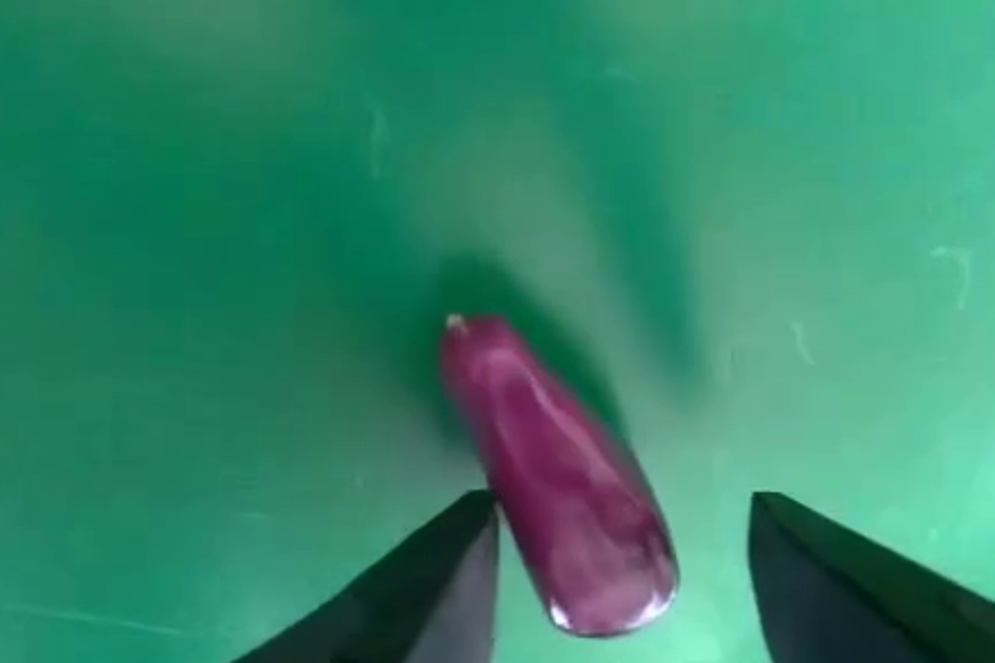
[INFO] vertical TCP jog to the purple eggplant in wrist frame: 1.4 cm up
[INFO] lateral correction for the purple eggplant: 1.0 cm left
